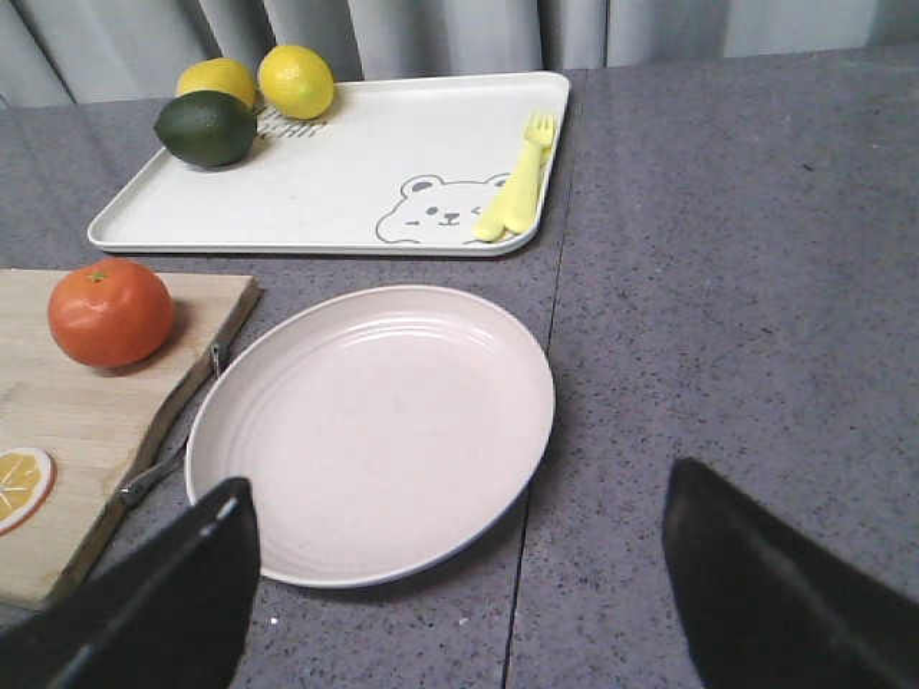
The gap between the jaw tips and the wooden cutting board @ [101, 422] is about 0.370 metres.
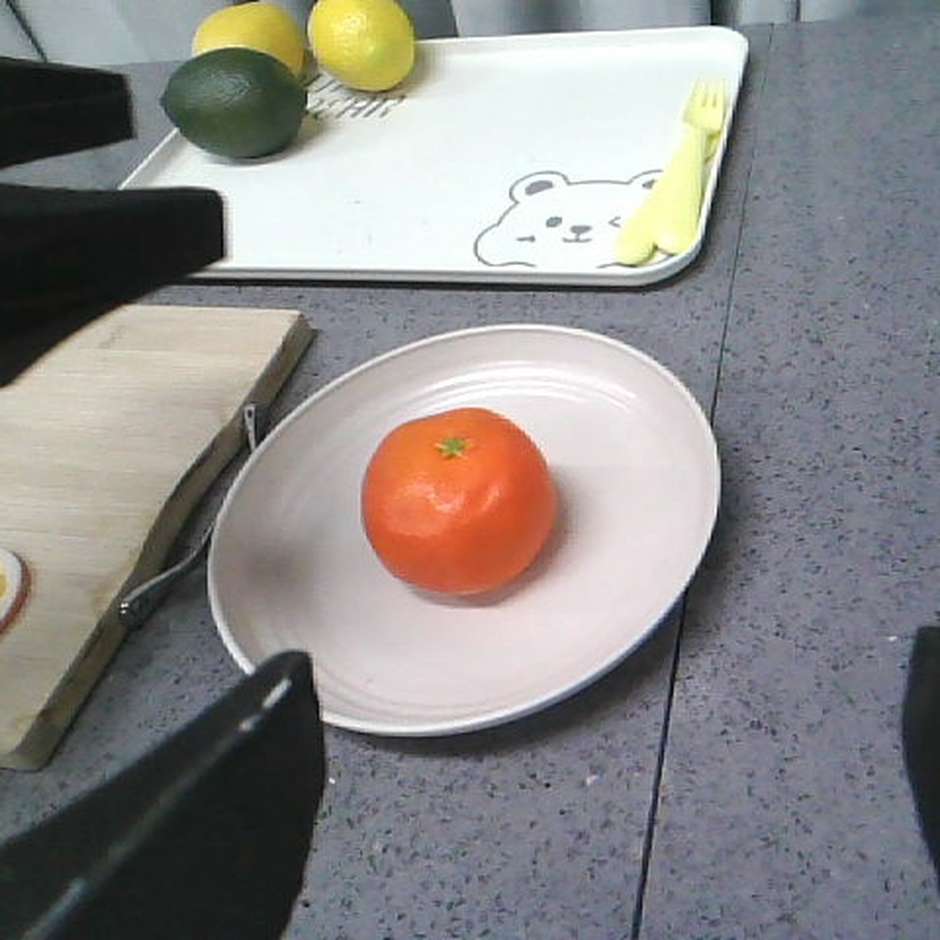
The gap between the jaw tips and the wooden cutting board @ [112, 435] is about 0.402 metres.
